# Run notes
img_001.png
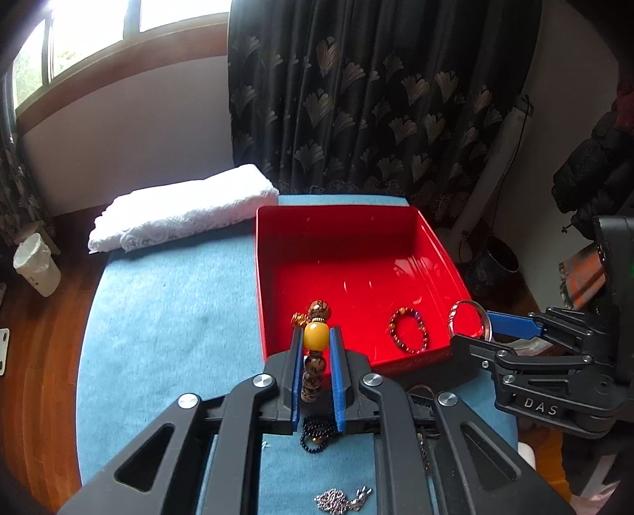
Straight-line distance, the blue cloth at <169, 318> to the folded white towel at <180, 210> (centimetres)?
~17.0 centimeters
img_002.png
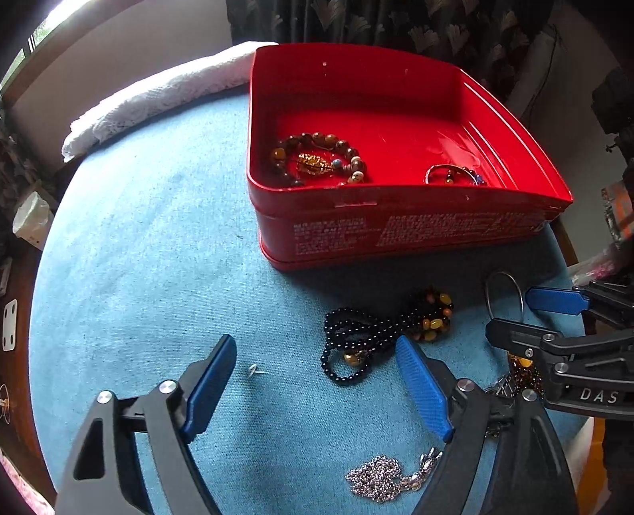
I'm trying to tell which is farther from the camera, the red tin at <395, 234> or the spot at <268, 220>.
The red tin at <395, 234> is the farther one.
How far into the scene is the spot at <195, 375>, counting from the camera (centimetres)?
7.6 centimeters, roughly.
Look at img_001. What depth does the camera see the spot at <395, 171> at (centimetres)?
It's 105.2 centimeters away.
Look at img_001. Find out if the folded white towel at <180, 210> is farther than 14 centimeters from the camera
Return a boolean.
True
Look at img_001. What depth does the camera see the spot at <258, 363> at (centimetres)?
Close to 24.5 centimeters.
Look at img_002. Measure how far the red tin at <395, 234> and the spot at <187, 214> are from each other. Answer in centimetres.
14.0 centimeters or so.
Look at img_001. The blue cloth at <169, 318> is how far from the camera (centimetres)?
It's about 26.0 centimeters away.
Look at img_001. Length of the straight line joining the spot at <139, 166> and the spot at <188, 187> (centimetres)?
Roughly 70.2 centimeters in a straight line.
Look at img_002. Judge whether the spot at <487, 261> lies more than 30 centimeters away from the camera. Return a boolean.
False
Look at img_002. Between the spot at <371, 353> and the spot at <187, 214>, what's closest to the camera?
Closer: the spot at <371, 353>
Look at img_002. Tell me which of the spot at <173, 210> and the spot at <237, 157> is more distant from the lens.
Looks like the spot at <237, 157>.
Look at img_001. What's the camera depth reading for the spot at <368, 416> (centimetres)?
Somewhere near 6.2 centimeters.
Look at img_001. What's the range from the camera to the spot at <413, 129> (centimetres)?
Depth: 87.0 centimeters.
